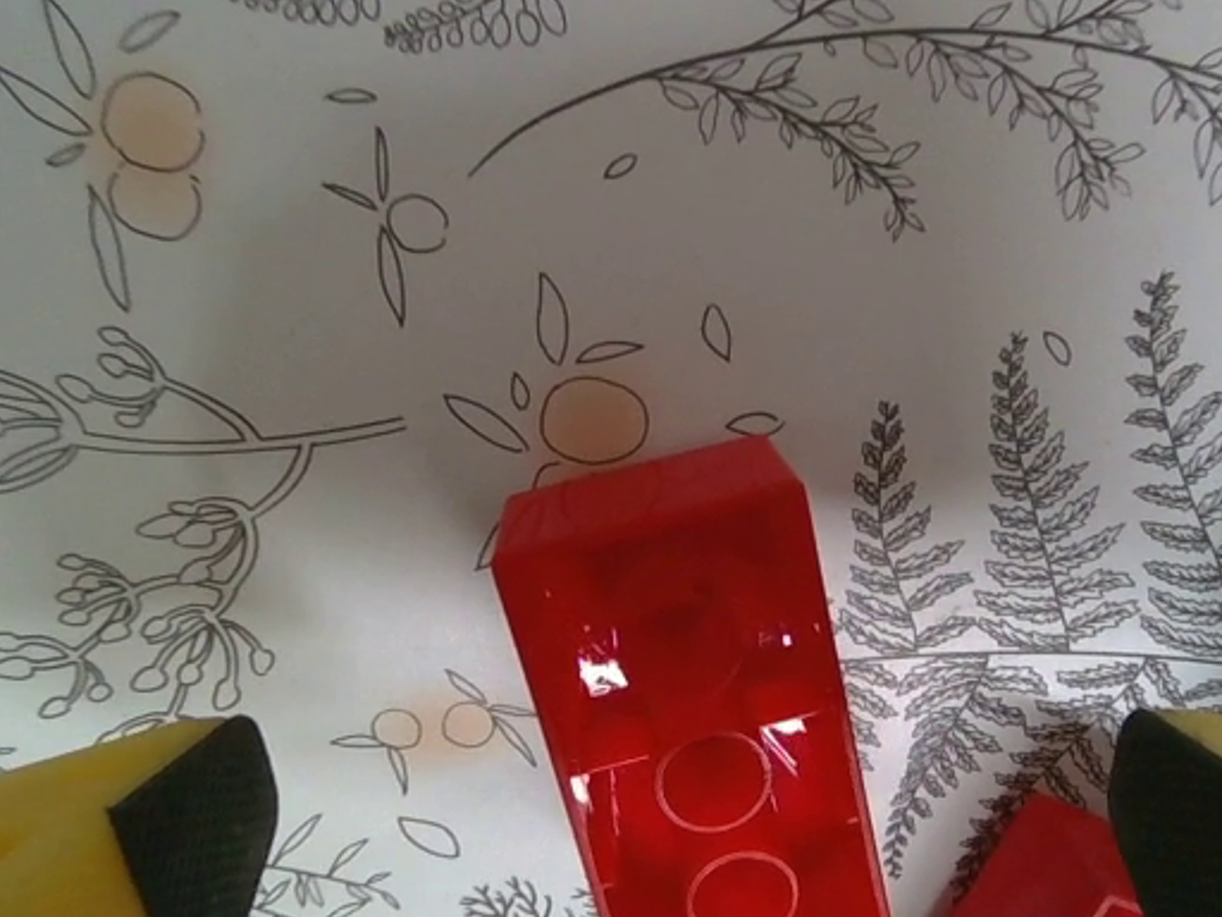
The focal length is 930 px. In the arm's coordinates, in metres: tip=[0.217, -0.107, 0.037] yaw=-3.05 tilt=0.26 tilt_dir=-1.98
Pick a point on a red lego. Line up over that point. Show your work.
Red lego: at (700, 715)
Spot straight below the gripper: (683, 734)
Error right in the image: about 0.002 m
Error up in the image: about 0.002 m
Image right, in the arm's axes = (cos(yaw), sin(yaw)) = (cos(-3.05), sin(-3.05)) = (-0.996, -0.091)
Image up, in the arm's axes = (-sin(yaw), cos(yaw)) = (0.091, -0.996)
Move = error right * image right + error up * image up = 0.002 * (-0.996, -0.091) + 0.002 * (0.091, -0.996) = (-0.002, -0.002) m
New position = tip + move = (0.217, -0.107) + (-0.002, -0.002) = (0.215, -0.109) m
Length of the move = sqrt((-0.002)^2 + (-0.002)^2) = 0.003 m
Lined up to begin with (within 0.02 m)? 0.003 < 0.02, so yes
